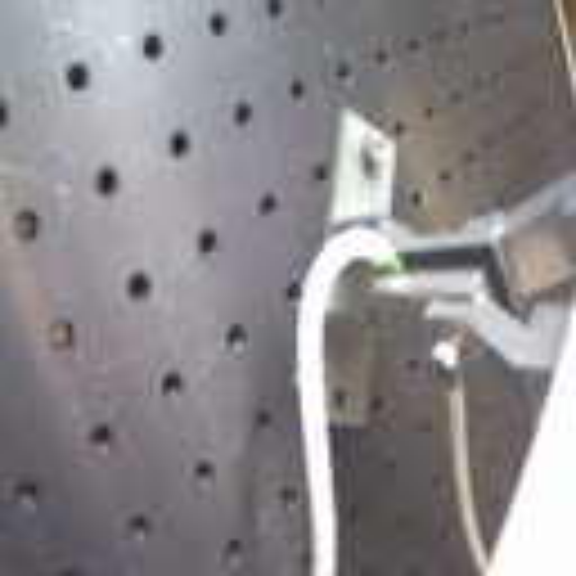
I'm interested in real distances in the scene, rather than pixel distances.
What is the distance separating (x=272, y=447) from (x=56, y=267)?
8.4cm

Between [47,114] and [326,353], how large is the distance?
110mm

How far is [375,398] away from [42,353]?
0.13 m

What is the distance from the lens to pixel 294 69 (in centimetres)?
16.4

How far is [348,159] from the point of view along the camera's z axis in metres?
0.18

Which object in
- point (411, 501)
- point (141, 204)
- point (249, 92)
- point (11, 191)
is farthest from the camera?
point (411, 501)

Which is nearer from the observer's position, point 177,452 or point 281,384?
point 177,452

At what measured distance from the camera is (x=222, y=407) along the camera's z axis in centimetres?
14.9

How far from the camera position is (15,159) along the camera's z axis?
0.11m

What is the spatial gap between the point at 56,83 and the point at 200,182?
1.95 inches

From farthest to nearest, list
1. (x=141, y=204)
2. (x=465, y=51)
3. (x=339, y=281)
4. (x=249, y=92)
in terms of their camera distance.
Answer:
(x=465, y=51) → (x=339, y=281) → (x=249, y=92) → (x=141, y=204)

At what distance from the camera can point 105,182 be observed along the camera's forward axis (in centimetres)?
13.9

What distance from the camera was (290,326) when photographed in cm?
16.4

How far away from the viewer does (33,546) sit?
0.368ft

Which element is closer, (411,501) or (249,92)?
(249,92)

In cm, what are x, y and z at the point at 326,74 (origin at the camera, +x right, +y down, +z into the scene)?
(1.3, -6.2, 17.3)

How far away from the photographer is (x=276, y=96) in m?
0.16

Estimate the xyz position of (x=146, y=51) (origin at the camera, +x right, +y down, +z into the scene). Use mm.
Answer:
(-48, -59, 142)

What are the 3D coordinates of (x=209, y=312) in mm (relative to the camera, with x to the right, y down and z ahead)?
(-26, 5, 146)

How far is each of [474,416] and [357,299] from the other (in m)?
0.10

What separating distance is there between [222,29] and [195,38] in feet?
0.04

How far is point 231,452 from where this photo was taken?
0.15 m

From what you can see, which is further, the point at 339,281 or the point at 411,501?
the point at 411,501
